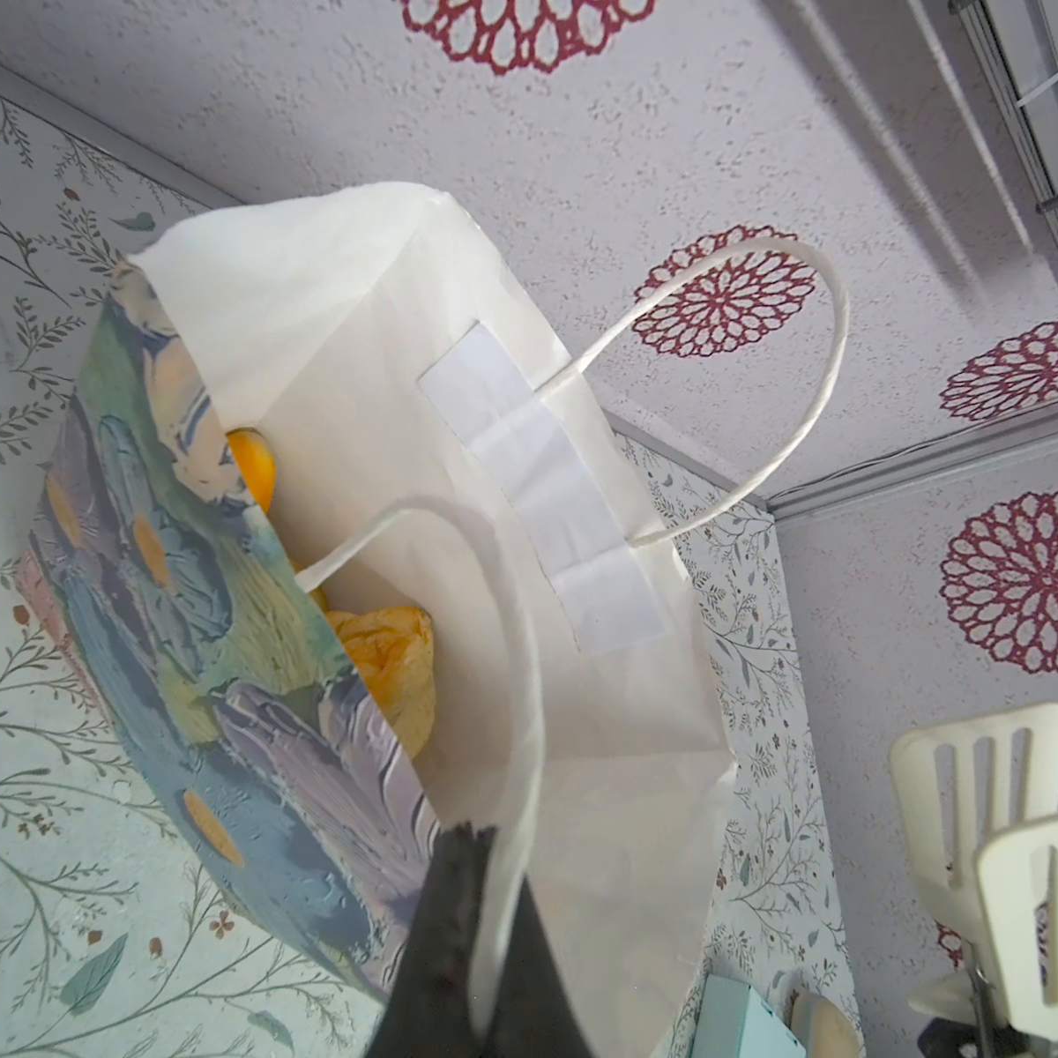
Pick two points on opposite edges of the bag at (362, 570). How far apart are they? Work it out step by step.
Real size ≈ 23.7 cm
Endpoints: (47, 497), (706, 651)
Size in the image = √((706 − 47)² + (651 − 497)²) = 677 px
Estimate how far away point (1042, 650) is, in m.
0.708
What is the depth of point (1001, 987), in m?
0.177
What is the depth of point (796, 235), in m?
0.515
